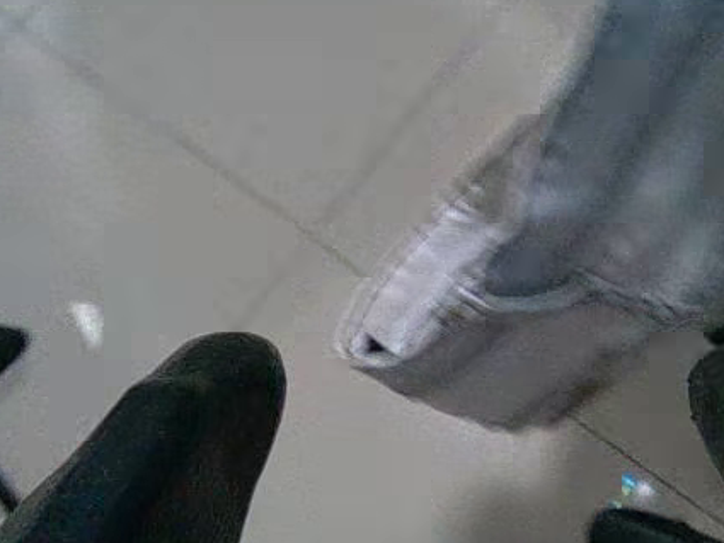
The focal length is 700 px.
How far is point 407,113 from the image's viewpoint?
877mm

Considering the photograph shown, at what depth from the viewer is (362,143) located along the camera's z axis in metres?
0.876

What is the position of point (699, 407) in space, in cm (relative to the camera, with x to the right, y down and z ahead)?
(5.3, 2.1, 10.2)

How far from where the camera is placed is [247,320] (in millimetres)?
836

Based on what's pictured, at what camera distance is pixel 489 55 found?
88.2 centimetres

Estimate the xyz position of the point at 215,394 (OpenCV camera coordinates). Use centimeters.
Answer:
(-1.7, 1.4, 8.1)

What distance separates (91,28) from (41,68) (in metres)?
0.087

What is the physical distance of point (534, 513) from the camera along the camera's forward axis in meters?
0.700

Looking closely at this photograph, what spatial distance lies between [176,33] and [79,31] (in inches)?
5.57

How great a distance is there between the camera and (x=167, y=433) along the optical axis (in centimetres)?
7.2

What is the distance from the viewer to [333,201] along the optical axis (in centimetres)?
86.0

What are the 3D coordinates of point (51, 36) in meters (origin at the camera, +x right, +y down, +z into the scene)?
(-0.426, -0.324, 1.016)

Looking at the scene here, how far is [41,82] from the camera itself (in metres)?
0.999

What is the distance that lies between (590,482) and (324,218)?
43.4cm

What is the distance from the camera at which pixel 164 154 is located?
36.56 inches
